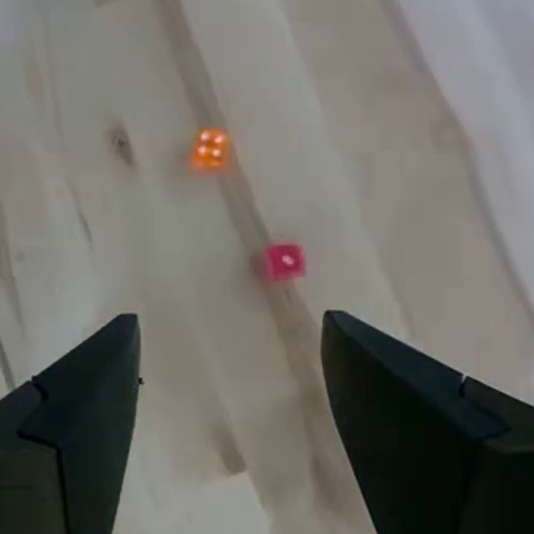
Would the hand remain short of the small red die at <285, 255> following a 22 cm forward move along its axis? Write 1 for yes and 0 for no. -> 0
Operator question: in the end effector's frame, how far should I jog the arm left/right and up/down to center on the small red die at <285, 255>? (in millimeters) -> Aligning the claw with the small red die at <285, 255> in the gripper's own frame takes 28 mm right and 22 mm down.
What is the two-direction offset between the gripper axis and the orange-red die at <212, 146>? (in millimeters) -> Move the gripper 3 mm left and 21 mm up.
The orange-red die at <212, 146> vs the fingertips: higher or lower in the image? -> The orange-red die at <212, 146> is higher in the image.
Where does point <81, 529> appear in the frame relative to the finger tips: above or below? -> In the frame, point <81, 529> is below the finger tips.
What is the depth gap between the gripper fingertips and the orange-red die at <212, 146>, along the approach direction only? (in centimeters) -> 13 cm.
